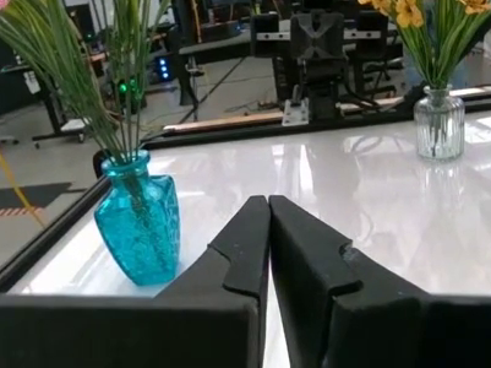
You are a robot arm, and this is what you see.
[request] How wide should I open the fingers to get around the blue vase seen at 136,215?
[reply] I'd estimate 78 mm.
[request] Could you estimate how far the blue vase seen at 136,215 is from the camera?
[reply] 375 mm or so.
